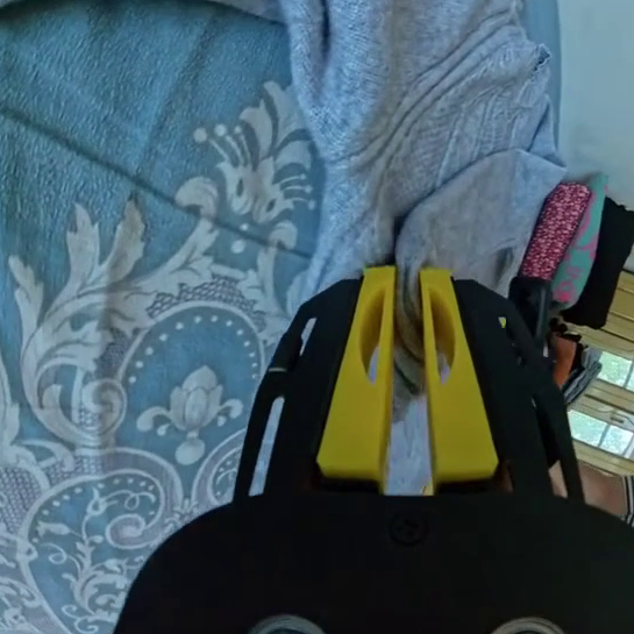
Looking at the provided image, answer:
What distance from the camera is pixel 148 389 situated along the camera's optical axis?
0.161m

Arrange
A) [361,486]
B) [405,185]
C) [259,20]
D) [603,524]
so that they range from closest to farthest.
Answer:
[603,524] → [361,486] → [259,20] → [405,185]

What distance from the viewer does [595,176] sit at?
791 millimetres

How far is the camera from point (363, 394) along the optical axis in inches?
3.14

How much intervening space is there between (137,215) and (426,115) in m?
0.199

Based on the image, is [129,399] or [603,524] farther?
[129,399]

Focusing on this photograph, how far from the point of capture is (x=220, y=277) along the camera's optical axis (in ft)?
0.554

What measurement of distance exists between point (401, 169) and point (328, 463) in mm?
206

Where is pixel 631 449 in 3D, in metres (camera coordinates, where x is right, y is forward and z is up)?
(1.983, 1.393, -0.993)

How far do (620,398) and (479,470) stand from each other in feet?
7.880

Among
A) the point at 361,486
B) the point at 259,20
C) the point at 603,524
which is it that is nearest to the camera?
the point at 603,524

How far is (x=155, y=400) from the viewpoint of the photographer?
166mm

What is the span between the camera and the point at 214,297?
0.171m

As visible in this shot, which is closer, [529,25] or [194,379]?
[194,379]

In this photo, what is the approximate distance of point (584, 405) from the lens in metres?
1.619

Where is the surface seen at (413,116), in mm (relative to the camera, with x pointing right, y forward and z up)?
(59, 187, 135)

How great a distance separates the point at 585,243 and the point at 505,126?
0.746 m

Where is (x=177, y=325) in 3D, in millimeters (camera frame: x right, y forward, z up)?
(-70, 161, -5)

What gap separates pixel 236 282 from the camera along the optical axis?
178 mm

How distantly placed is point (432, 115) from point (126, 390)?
0.867ft

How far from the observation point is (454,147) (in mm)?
253

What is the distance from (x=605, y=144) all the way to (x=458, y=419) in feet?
3.667

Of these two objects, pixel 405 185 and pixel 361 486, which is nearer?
pixel 361 486
